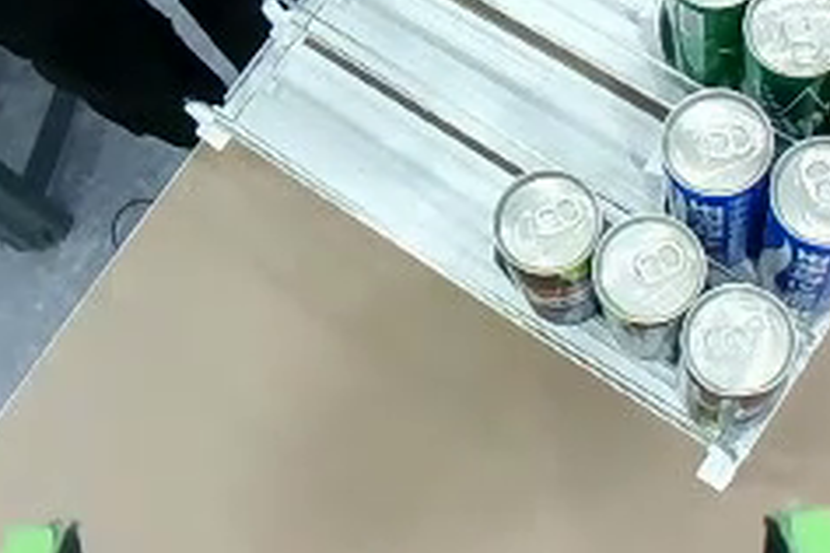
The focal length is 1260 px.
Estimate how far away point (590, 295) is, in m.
0.623
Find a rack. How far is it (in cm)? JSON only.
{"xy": [467, 50], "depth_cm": 75.1}
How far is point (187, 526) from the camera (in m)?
0.693
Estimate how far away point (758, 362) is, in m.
0.538
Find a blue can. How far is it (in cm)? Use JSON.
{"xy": [716, 131], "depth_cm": 56.1}
